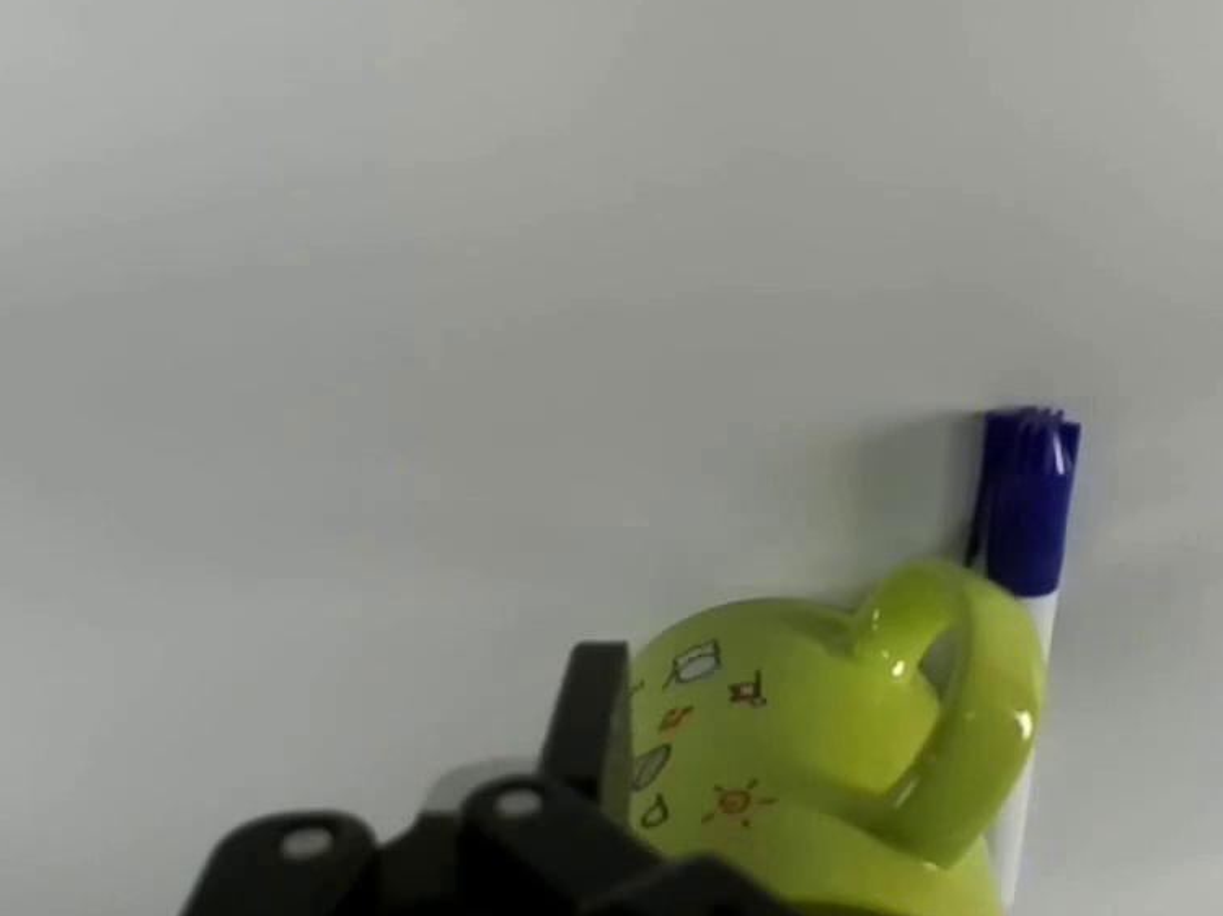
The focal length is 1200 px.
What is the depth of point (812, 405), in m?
0.252
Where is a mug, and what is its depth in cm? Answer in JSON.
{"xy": [825, 773], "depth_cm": 21.5}
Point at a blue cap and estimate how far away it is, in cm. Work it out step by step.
Pixel: (1028, 439)
Opposite edges: (976, 494), (1069, 506)
Apparent span = √((1069 - 976)² + (506 - 494)²) = 94 px
Real span ≈ 1.9 cm
Distance = focal length × real span / apparent span = 1200 × 1.9 / 94 = 24.3 cm
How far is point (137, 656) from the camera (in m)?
0.283
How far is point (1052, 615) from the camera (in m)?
0.266
